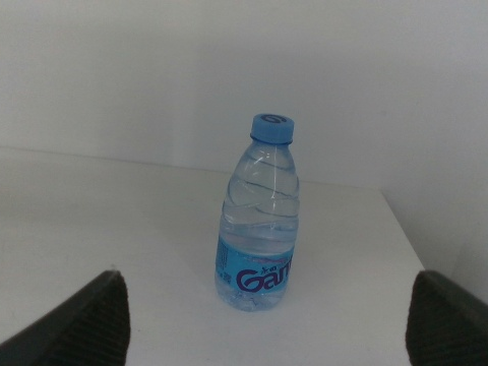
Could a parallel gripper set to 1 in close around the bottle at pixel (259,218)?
Nope.
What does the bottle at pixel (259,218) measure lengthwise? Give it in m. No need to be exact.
Around 0.16 m.
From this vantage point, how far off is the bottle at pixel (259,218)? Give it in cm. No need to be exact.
Around 35 cm.
